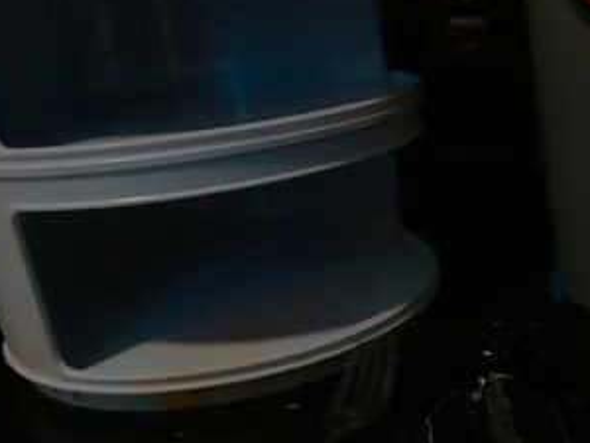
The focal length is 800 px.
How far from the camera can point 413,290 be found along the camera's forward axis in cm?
40.2

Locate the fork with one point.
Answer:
[331, 442]

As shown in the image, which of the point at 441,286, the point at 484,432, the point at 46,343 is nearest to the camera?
the point at 484,432

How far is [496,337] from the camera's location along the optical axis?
0.370 meters

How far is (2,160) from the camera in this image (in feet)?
1.128

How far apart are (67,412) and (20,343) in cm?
3.8

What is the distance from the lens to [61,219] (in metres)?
0.379

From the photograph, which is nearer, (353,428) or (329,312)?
(353,428)

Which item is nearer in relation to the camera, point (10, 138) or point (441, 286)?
point (10, 138)

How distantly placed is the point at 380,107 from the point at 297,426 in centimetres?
14.1

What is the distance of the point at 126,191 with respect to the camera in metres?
0.325

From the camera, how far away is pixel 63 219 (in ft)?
1.242

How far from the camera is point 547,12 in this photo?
0.345 m

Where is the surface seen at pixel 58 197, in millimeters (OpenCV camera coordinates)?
(-92, -9, 335)

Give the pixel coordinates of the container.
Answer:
(181, 125)

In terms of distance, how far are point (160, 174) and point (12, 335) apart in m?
0.123

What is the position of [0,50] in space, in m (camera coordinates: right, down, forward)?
(-0.117, -0.069, 0.355)

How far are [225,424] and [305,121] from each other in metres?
0.131

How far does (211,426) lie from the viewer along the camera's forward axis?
1.116 ft
